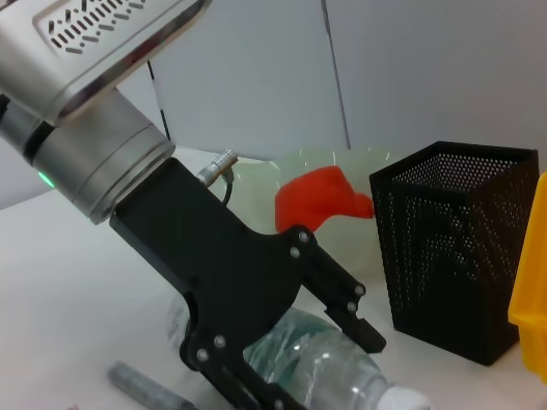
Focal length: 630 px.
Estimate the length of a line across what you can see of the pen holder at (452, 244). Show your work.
Actual size ≈ 13.1 cm
Opposite edges: (433, 345), (458, 143)
Size in pixels = √((458 − 433)² + (345 − 143)²) = 204 px
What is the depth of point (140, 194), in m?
0.282
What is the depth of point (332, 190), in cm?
54.7
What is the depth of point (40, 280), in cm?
61.5
